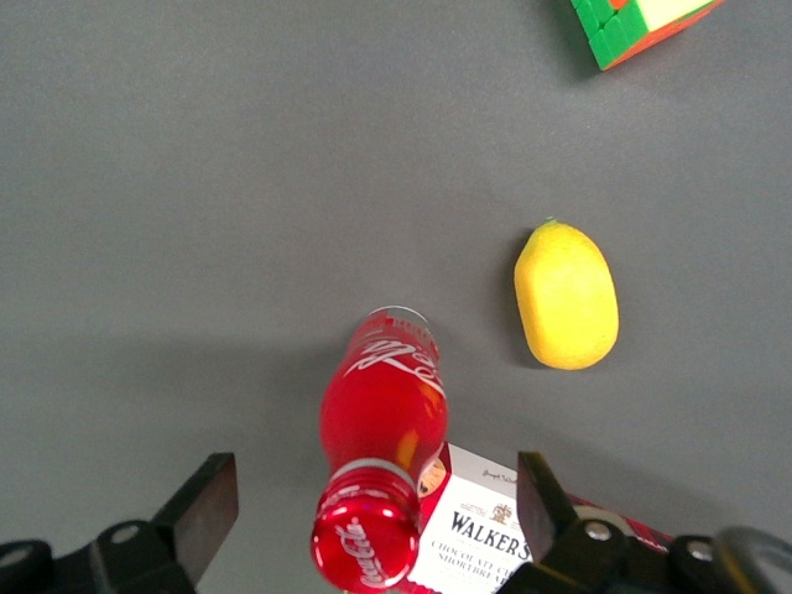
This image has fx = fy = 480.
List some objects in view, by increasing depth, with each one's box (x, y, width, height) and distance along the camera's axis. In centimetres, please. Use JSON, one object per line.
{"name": "red coca-cola bottle", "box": [312, 307, 136, 287], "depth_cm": 15.4}
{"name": "yellow lemon", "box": [515, 219, 104, 151], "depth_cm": 24.9}
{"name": "red and white box", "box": [395, 443, 274, 151], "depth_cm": 27.3}

